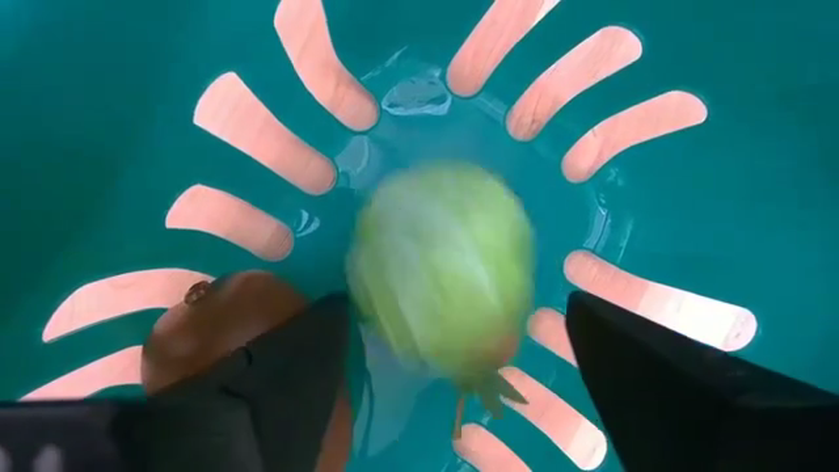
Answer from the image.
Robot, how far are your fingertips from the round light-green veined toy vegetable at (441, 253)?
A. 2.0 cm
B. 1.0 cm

A

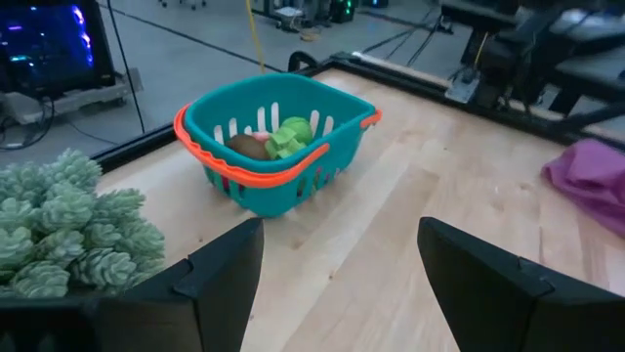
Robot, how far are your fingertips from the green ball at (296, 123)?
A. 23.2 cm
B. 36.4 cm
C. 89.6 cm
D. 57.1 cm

B

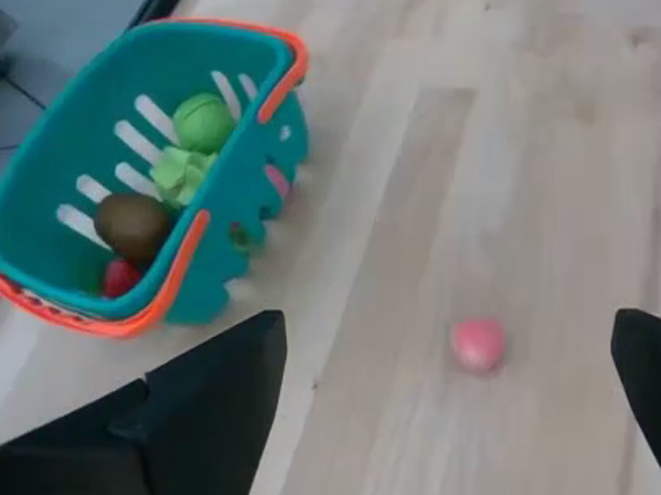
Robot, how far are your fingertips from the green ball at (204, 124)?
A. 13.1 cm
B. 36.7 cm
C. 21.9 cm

B

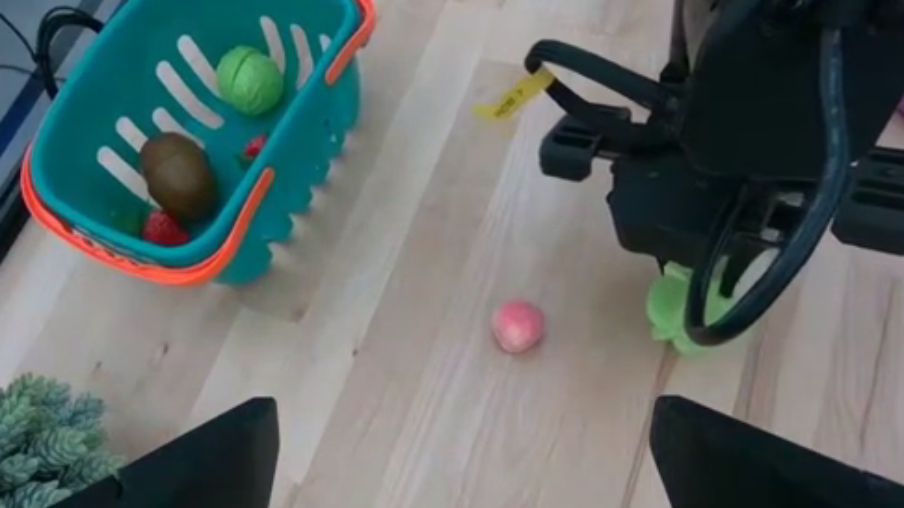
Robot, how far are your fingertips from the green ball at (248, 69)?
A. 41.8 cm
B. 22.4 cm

A

